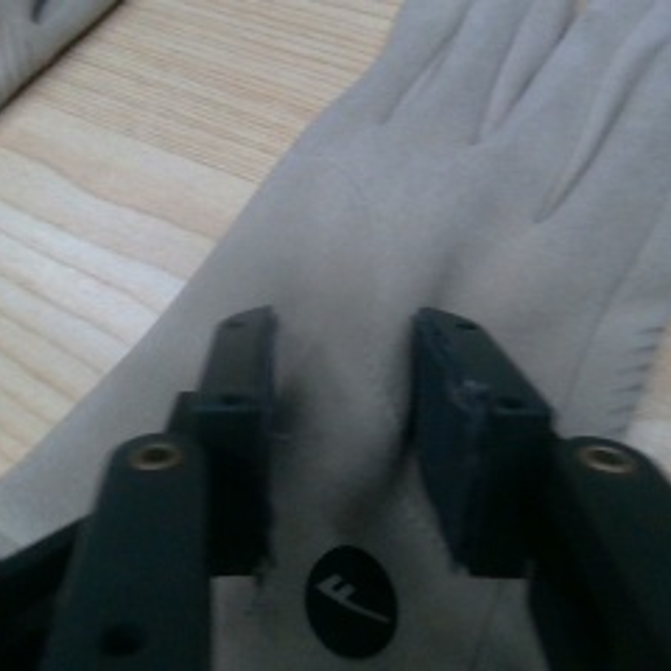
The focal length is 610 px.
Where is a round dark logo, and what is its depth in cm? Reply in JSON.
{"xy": [348, 585], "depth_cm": 8.3}
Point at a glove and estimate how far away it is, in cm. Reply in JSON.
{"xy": [487, 191], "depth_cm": 12.0}
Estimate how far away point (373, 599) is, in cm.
8.2
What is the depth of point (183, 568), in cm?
5.2
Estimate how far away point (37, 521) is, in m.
0.090
